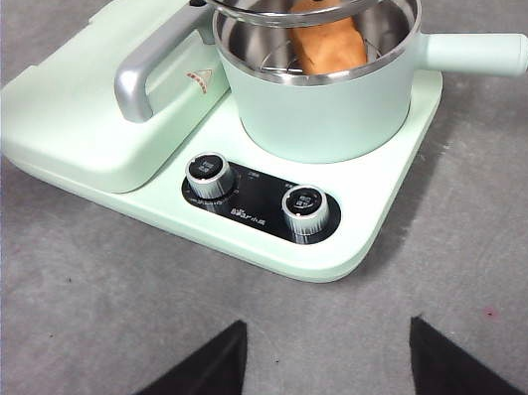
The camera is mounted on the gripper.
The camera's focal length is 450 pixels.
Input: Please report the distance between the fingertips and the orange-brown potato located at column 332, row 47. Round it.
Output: Approx. 26 centimetres
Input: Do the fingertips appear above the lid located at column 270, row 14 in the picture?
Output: No
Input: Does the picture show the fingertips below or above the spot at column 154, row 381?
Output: Above
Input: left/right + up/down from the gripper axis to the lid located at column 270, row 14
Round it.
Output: Left by 4 centimetres and up by 10 centimetres
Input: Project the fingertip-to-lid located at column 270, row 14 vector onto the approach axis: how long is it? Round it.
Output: Approx. 23 centimetres
